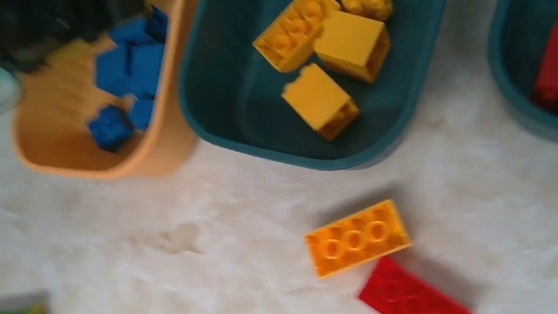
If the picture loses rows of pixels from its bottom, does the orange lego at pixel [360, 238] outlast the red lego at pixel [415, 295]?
yes

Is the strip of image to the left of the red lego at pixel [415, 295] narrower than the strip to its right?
no

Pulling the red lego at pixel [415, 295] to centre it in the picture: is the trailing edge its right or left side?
right

